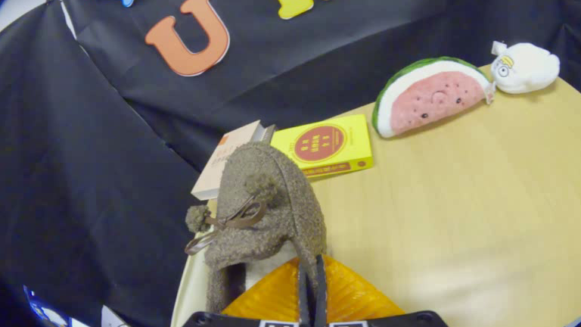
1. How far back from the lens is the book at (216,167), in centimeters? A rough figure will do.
Its depth is about 70 centimeters.
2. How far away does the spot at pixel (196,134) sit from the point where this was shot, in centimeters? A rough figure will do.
I'd estimate 106 centimeters.
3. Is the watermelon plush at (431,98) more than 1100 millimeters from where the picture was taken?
nope
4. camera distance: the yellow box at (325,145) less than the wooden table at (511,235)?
nope
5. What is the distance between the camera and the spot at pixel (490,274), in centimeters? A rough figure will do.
Estimated at 23 centimeters.
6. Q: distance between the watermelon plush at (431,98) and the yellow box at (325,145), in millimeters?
About 283 millimeters, straight-line.
